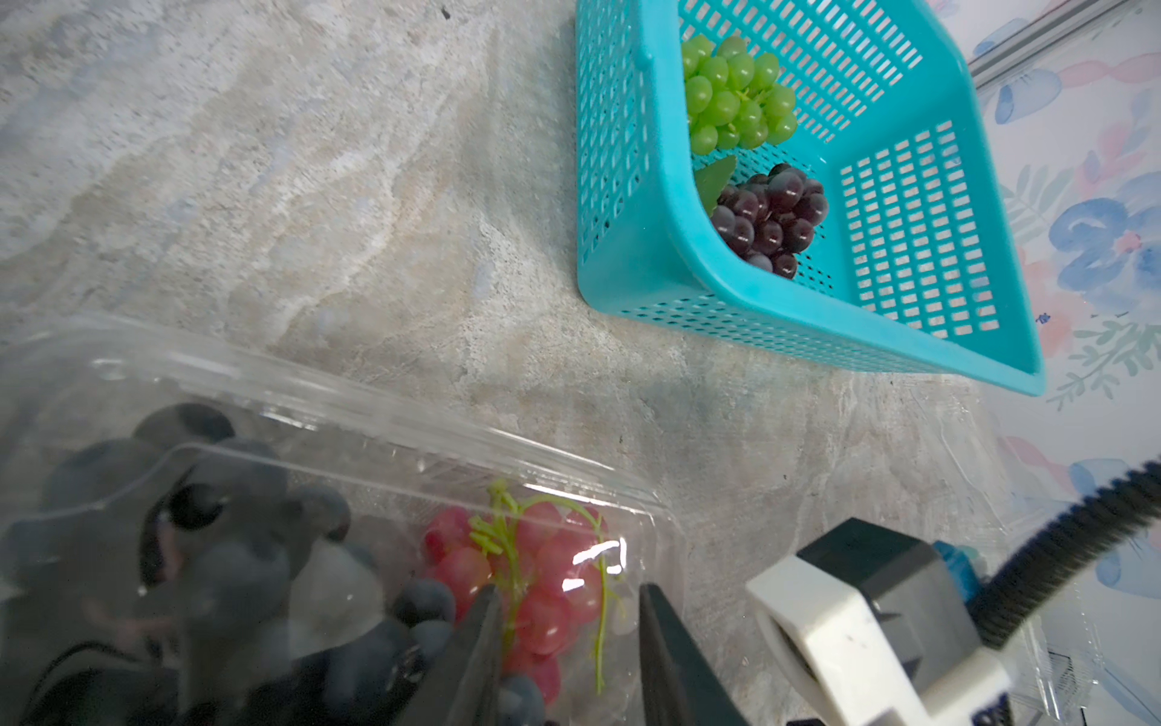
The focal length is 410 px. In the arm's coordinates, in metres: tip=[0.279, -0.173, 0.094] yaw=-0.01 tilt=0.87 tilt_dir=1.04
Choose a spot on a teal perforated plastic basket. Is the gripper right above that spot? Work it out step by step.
Teal perforated plastic basket: at (904, 293)
Spot straight below the gripper: (468, 552)
Gap right in the picture: about 0.334 m
Gap up in the picture: about 0.164 m
Picture right, in the arm's axes = (cos(yaw), sin(yaw)) = (cos(-0.01), sin(-0.01)) = (1.000, -0.010)
Picture up, in the arm's axes = (-sin(yaw), cos(yaw)) = (0.010, 1.000)
Move = gap right * picture right + gap up * picture up = 0.334 * (1.000, -0.010) + 0.164 * (0.010, 1.000) = (0.336, 0.161) m
Target = tip + move = (0.279, -0.173) + (0.336, 0.161) = (0.615, -0.012) m
Distance to move = sqrt(0.336^2 + 0.161^2) = 0.373 m
Lined up (within 0.02 m)? 0.373 >= 0.02, so no
